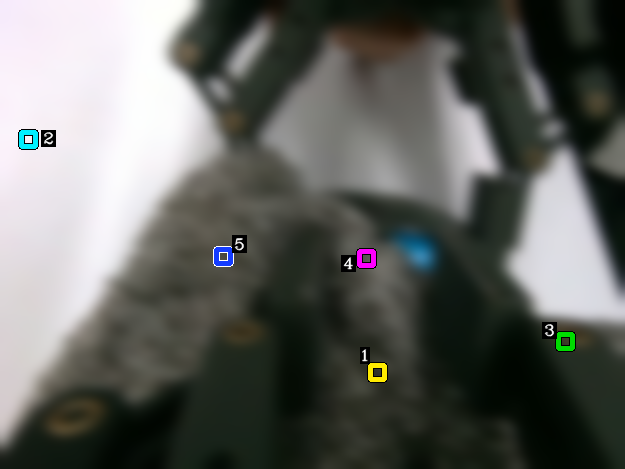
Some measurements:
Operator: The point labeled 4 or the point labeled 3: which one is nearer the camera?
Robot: point labeled 3
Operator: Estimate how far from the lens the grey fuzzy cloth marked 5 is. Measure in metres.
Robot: 0.10
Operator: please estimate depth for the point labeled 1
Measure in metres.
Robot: 0.09
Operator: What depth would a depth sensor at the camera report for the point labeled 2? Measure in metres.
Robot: 0.19
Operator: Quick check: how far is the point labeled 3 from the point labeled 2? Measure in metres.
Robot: 0.21
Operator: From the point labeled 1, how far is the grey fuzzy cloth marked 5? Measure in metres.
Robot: 0.04
